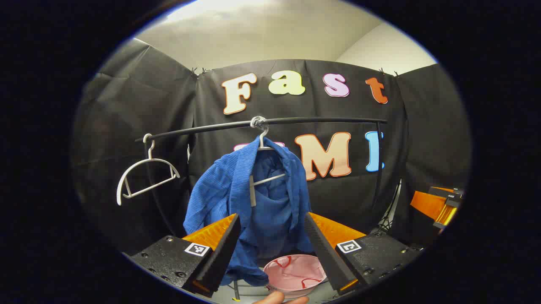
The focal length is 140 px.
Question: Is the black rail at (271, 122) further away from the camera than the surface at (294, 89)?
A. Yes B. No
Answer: B.

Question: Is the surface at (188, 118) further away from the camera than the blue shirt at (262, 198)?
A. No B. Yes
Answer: B.

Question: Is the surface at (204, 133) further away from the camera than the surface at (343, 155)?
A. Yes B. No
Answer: A.

